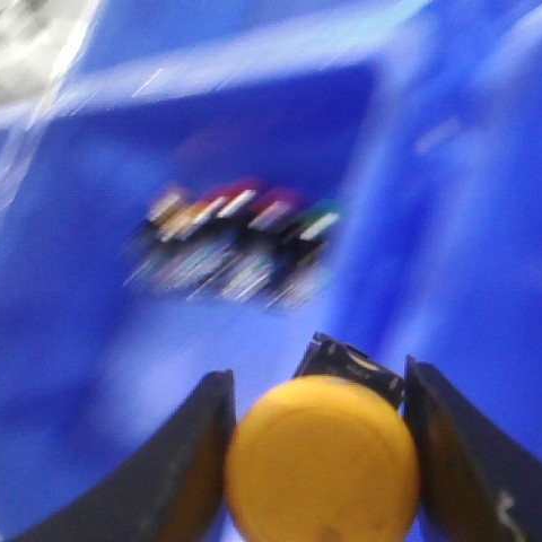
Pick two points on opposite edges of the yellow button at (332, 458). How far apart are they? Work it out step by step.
Real size: about 3.5 cm
Edges: (226, 458), (417, 458)
Size in the image = 417 - 226 = 191 px
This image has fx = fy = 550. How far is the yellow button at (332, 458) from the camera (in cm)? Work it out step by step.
Distance = focal length * real size / size in the image = 550 * 3.5 / 191 = 10.1 cm
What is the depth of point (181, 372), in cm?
53.5
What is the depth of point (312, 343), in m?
0.121
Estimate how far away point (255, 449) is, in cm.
10.1
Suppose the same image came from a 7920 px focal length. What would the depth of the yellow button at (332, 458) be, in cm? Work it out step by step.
Distance = focal length * real size / size in the image = 7920 * 3.5 / 191 = 145.1 cm
